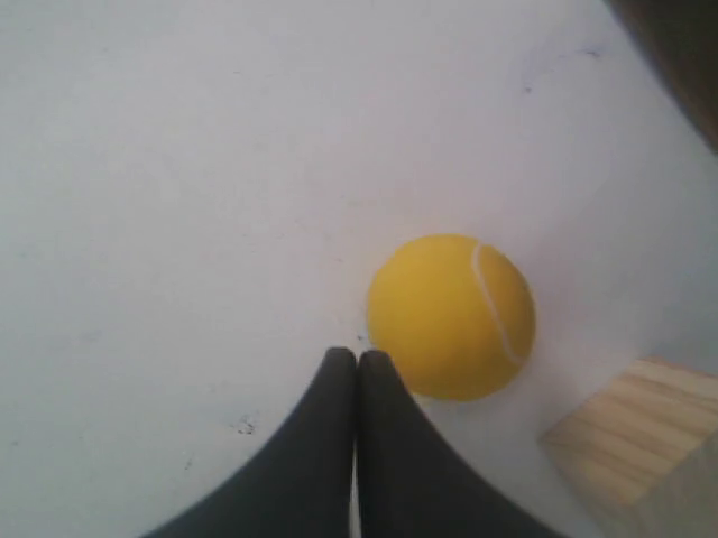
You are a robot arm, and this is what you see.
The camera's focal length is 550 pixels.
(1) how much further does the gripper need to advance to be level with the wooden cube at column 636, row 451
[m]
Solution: 0.047 metres
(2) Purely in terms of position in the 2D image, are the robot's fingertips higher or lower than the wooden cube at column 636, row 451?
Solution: higher
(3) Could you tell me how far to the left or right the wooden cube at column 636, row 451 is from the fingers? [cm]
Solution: 9.3 centimetres right
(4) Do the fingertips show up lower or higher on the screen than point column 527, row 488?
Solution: higher
